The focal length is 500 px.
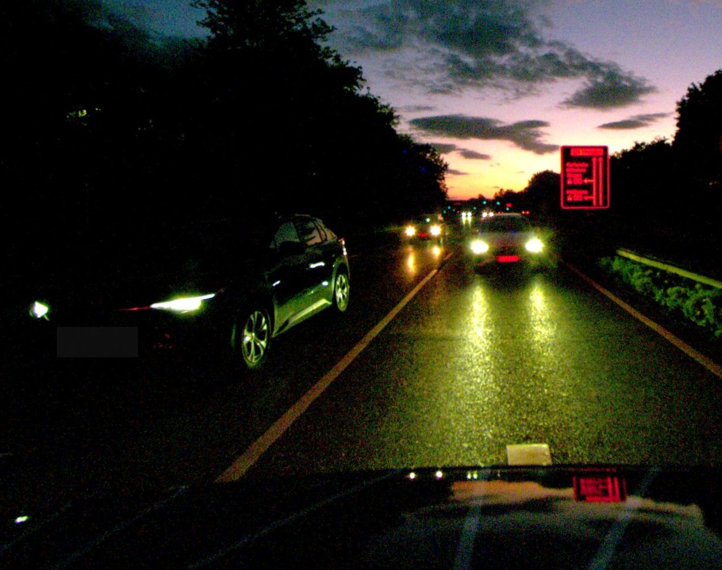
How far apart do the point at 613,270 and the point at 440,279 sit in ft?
14.0

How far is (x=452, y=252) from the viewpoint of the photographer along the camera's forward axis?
64.6 ft

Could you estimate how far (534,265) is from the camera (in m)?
12.5

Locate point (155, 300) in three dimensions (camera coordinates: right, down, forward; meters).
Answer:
(-1.76, 0.10, 5.19)

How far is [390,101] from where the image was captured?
2382 inches

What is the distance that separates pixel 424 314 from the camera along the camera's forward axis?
8.40 meters

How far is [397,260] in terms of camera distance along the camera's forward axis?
17.8 metres

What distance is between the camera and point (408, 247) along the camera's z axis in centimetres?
2338

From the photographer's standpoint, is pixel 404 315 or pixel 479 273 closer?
pixel 404 315

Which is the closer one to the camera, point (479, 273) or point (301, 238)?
point (301, 238)

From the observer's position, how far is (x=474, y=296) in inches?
381

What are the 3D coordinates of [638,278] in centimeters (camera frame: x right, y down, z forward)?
(500, -3, 831)

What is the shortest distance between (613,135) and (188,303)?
23.8 meters

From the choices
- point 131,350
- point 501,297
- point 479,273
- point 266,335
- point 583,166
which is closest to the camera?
point 131,350

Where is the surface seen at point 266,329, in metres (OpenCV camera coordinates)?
(-0.93, 0.45, 5.88)

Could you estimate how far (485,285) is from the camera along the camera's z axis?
1088cm

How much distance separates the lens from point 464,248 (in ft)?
69.4

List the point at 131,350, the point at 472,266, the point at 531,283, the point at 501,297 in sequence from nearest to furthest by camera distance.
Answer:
the point at 131,350, the point at 501,297, the point at 531,283, the point at 472,266

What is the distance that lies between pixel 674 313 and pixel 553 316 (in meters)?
1.80

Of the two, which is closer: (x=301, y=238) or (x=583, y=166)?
(x=301, y=238)

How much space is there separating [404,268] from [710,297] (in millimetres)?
9490

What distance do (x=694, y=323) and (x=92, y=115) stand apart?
2050 inches

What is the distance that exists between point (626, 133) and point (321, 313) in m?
21.7
